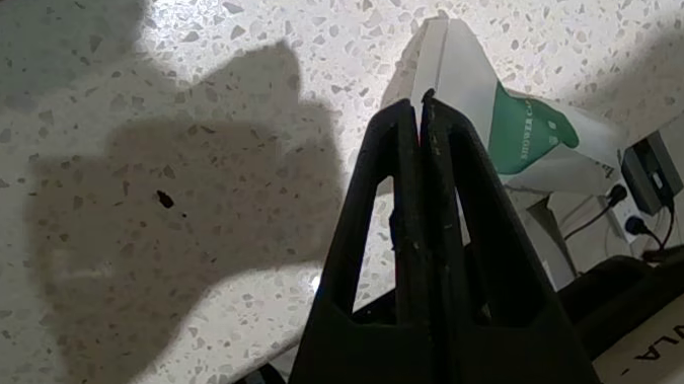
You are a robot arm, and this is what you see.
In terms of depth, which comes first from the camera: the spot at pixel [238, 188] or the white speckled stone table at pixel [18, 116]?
The white speckled stone table at pixel [18, 116]
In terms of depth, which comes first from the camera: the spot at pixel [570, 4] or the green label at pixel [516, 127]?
The green label at pixel [516, 127]
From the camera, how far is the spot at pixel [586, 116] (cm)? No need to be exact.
21cm
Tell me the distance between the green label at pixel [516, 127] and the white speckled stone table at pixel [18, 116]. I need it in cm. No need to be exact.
14cm
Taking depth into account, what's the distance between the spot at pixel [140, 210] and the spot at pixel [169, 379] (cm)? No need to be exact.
6cm
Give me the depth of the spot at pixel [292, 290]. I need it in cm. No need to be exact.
23cm
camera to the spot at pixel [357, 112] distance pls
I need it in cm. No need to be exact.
21cm
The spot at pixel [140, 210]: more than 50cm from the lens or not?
No
